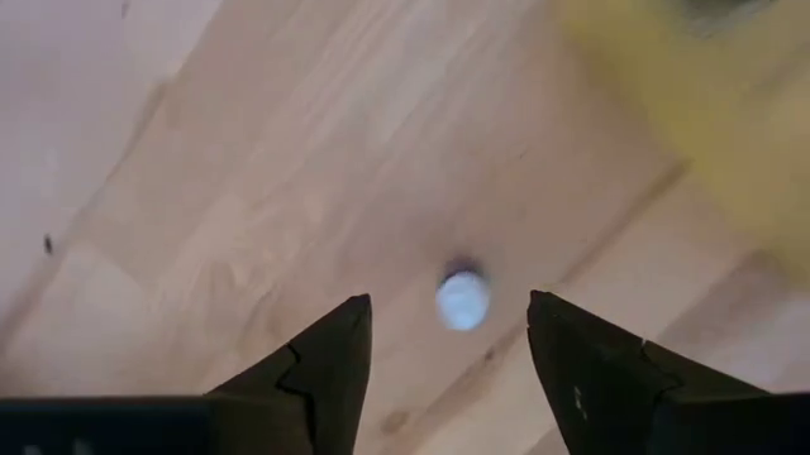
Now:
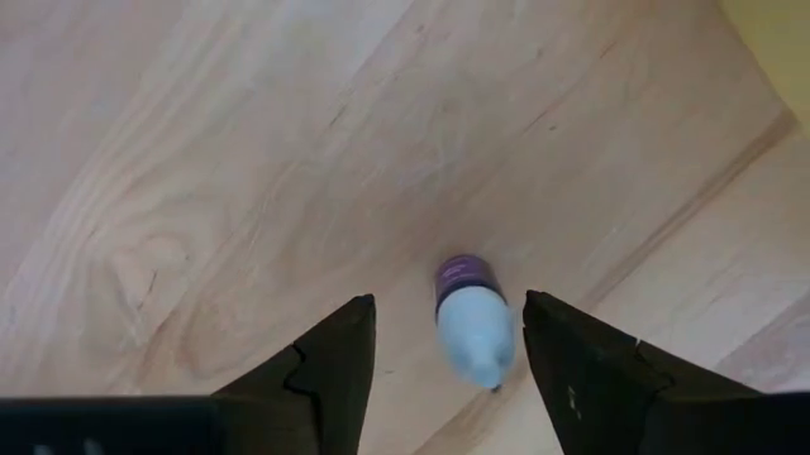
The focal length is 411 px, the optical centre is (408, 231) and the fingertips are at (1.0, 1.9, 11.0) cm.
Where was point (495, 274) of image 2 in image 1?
[486, 270]
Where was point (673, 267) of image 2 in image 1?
[618, 265]
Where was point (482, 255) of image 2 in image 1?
[478, 257]
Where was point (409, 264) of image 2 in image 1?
[426, 262]
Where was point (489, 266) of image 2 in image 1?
[482, 264]
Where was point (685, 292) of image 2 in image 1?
[628, 283]
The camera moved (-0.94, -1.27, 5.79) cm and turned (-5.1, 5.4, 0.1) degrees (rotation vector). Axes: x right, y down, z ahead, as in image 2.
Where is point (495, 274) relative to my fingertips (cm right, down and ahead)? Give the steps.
In image 1: (486, 270)
Lens distortion: small
Without the rotation = (486, 270) rotated by (5.1, -5.4, -0.1) degrees = (446, 233)
Shift in x = 446 − 495 = -49 px
Pixels from centre = 446 − 408 = 38 px
Depth = (focal length × move right − pixels from centre × move ahead) / shift = (411 × (-0.94) − 38 × 5.79) / (-49) = (-386.34 − 220.02) / (-49) = -606.36 / (-49) = 12.4 cm
Right of the camera = (x − centre x) × depth / focal length = (495 − 408) × 12.4 / 411 = 2.6 cm
Down from the camera = (y − centre y) × depth / focal length = (274 − 231) × 12.4 / 411 = 1.3 cm
From the fingertips = (right, down, depth) − fingertips = (2.6, 1.3, 12.4) − (1.0, 1.9, 11.0) = (1.6, -0.6, 1.4) cm
Would closing now pinch that exact spot? no
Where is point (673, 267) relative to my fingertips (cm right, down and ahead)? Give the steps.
In image 1: (618, 265)
Lens distortion: small
Without the rotation = (618, 265) rotated by (5.1, -5.4, -0.1) degrees = (571, 227)
Shift in x = 571 − 673 = -102 px
Pixels from centre = 571 − 408 = 163 px
Depth = (focal length × move right − pixels from centre × move ahead) / shift = (411 × (-0.94) − 163 × 5.79) / (-102) = (-386.34 − 943.77) / (-102) = -1330.11 / (-102) = 13.0 cm
Right of the camera = (x − centre x) × depth / focal length = (673 − 408) × 13.0 / 411 = 8.4 cm
Down from the camera = (y − centre y) × depth / focal length = (267 − 231) × 13.0 / 411 = 1.1 cm
From the fingertips = (right, down, depth) − fingertips = (8.4, 1.1, 13.0) − (1.0, 1.9, 11.0) = (7.4, -0.8, 2.0) cm
Would closing now pinch that exact spot? no
